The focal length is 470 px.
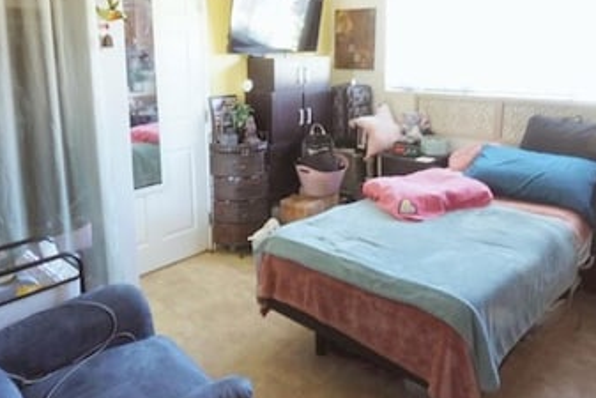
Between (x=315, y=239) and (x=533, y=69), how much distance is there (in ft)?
7.48

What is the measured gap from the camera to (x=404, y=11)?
3.94m

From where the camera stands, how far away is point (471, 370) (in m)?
1.83

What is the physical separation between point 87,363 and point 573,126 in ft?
10.3

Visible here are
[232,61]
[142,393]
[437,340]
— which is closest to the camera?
[142,393]

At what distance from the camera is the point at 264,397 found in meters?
2.25

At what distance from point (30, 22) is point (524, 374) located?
2.73 meters

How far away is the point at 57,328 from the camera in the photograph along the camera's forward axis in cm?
168

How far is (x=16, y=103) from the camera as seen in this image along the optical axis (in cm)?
184

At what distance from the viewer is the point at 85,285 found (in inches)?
85.0

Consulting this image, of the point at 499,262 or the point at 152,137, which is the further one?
the point at 152,137

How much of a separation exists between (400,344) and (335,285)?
0.35 metres

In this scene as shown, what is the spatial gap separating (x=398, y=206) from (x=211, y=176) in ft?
5.36

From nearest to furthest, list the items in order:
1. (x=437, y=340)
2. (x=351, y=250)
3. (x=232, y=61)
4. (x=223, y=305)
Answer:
1. (x=437, y=340)
2. (x=351, y=250)
3. (x=223, y=305)
4. (x=232, y=61)

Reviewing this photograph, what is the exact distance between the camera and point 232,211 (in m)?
3.66

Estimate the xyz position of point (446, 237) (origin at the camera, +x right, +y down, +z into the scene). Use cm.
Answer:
(71, 17, 240)

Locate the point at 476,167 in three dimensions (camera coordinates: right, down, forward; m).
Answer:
(1.17, -0.23, 3.23)

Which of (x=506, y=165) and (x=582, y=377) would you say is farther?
(x=506, y=165)

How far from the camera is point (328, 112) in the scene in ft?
13.5

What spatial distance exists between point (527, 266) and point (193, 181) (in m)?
2.36

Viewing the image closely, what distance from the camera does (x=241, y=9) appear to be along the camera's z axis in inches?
136

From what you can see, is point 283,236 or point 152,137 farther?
point 152,137

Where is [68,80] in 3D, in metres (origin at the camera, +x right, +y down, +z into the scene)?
(-1.02, -0.53, 1.96)
